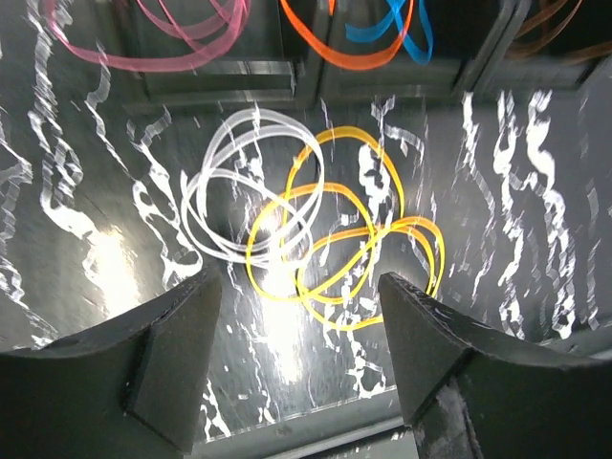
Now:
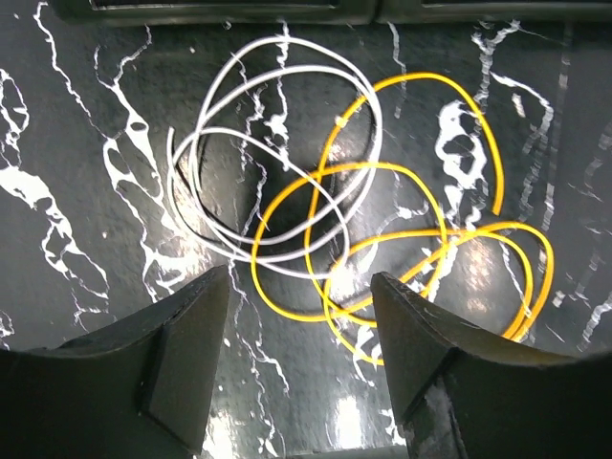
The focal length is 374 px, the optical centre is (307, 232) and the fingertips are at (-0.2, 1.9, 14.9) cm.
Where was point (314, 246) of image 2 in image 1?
[288, 247]
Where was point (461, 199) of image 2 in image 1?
[378, 209]
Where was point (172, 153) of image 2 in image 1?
[186, 192]
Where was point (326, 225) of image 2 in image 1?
[295, 231]
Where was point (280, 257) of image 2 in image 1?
[265, 257]
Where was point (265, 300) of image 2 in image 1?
[258, 291]
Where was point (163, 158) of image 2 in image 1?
[179, 196]
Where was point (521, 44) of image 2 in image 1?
[398, 114]
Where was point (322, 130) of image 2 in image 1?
[286, 170]
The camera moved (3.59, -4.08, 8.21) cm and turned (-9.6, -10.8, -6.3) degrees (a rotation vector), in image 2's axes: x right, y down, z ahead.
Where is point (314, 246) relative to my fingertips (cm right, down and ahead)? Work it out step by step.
In image 1: (288, 247)
Lens distortion: small
With the camera's turn undone = (288, 247) rotated by (9.6, 10.8, 6.3) degrees = (361, 186)
Shift in y = 186 - 246 = -60 px
Pixels from centre = 186 - 232 = -46 px
Depth = (focal length · move down - pixels from centre · move ahead) / shift = (374 · (-4.08) - (-46) · 8.21) / (-60) = (-1525.92 - (-377.66)) / (-60) = -1148.26 / (-60) = 19.1 cm
Right of the camera = (x - centre x) · depth / focal length = (314 - 307) · 19.1 / 374 = 0.4 cm
Down from the camera = (y - centre y) · depth / focal length = (246 - 232) · 19.1 / 374 = 0.7 cm
From the fingertips = (right, down, depth) - fingertips = (0.4, 0.7, 19.1) - (-0.2, 1.9, 14.9) = (0.6, -1.2, 4.2) cm
If I closed now, would that point be between the fingertips? no
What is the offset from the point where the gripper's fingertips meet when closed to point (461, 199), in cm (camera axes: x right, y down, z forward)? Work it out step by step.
In image 1: (378, 209)
Lens distortion: small
With the camera's turn undone = (378, 209) rotated by (9.6, 10.8, 6.3) degrees = (463, 154)
Shift in y = 154 - 199 = -45 px
Pixels from centre = 154 - 232 = -78 px
Depth = (focal length · move down - pixels from centre · move ahead) / shift = (374 · (-4.08) - (-78) · 8.21) / (-45) = (-1525.92 - (-640.38)) / (-45) = -885.54 / (-45) = 19.7 cm
Right of the camera = (x - centre x) · depth / focal length = (461 - 307) · 19.7 / 374 = 8.1 cm
Down from the camera = (y - centre y) · depth / focal length = (199 - 232) · 19.7 / 374 = -1.7 cm
From the fingertips = (right, down, depth) - fingertips = (8.1, -1.7, 19.7) - (-0.2, 1.9, 14.9) = (8.3, -3.6, 4.8) cm
If I closed now, would that point be between the fingertips? no
